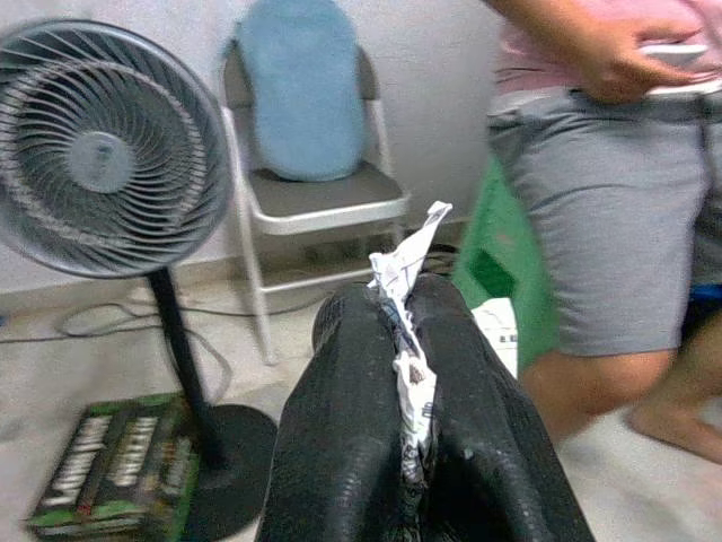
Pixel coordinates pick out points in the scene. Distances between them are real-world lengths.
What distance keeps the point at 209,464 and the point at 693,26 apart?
100.8cm

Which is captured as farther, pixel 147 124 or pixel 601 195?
pixel 601 195

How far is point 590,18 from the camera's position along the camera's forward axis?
1.759 feet

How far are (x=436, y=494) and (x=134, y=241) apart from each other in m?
0.515

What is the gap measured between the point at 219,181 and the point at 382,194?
2.004ft

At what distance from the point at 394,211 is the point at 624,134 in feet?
1.814

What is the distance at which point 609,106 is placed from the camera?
585 mm

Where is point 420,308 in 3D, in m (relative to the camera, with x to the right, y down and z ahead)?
(0.010, 0.007, 0.077)

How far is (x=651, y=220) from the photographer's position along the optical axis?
0.534 m

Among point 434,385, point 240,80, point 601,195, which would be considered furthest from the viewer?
point 240,80

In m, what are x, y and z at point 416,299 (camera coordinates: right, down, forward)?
(0.010, 0.006, 0.080)

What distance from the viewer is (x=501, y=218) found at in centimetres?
87.2

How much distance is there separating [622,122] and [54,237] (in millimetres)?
673

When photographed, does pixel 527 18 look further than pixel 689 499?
No

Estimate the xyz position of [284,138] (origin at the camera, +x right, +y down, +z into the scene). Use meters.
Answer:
(-0.182, -0.309, 1.107)

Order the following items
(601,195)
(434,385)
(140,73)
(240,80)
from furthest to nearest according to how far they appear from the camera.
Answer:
(240,80) → (601,195) → (140,73) → (434,385)

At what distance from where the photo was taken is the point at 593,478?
88.0 cm

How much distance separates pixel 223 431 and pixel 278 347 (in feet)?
0.880

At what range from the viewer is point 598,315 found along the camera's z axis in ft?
1.744

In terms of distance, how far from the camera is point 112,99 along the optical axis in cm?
46.3

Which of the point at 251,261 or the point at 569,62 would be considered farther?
the point at 251,261

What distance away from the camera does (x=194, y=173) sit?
502 mm

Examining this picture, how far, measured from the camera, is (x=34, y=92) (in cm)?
43.7
